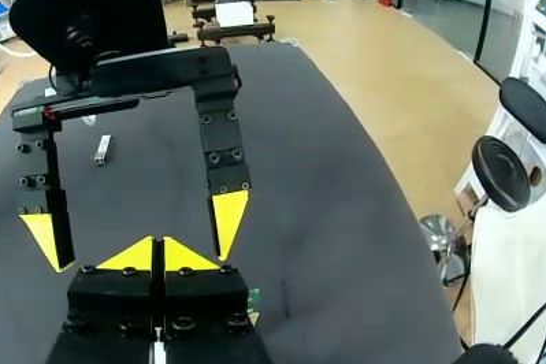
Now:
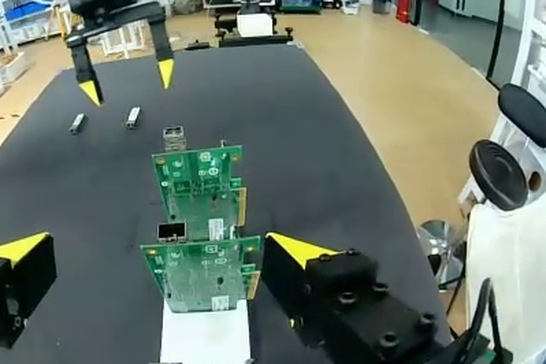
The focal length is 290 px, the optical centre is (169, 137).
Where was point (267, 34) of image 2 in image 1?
[248, 23]
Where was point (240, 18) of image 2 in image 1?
[218, 7]
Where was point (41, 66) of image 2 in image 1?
[13, 68]
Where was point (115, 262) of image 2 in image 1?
hidden
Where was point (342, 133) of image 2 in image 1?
[361, 161]
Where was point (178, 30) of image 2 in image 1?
hidden
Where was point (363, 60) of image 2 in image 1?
[348, 47]
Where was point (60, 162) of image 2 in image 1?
[20, 211]
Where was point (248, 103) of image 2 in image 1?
[244, 123]
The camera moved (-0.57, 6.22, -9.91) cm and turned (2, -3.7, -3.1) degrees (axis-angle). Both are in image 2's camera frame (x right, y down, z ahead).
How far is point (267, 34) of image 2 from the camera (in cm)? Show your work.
Match in image 1: (248, 23)
Lens distortion: too large to triangulate
Depth: about 226.5 cm
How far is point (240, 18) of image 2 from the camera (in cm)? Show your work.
Match in image 1: (218, 7)
Lens distortion: too large to triangulate
Depth: about 230.7 cm
